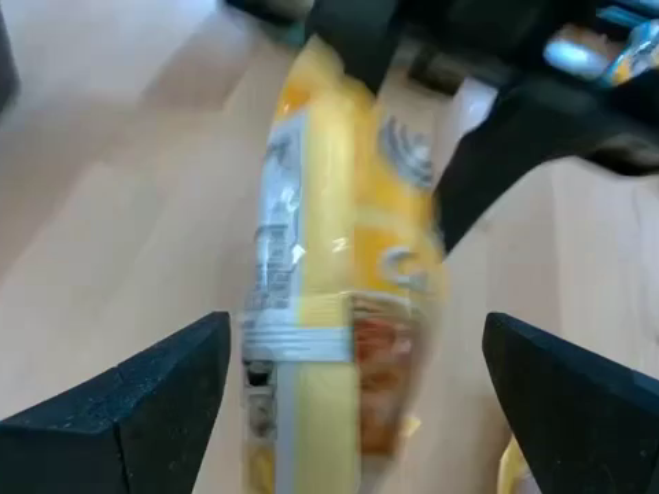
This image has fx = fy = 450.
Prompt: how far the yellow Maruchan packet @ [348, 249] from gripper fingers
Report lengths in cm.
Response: The gap is 2.0 centimetres.

